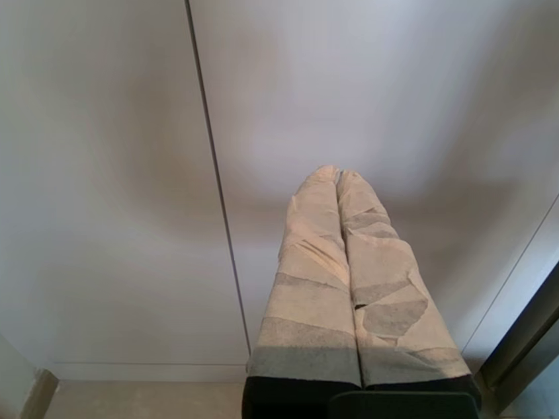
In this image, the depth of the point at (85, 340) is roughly 90.9cm.
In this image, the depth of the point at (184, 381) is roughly 108.6cm.
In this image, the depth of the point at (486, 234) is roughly 63.8cm.
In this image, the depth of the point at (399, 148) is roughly 51.6cm.
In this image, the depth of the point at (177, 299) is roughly 78.8cm.
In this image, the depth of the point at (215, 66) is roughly 44.1cm.
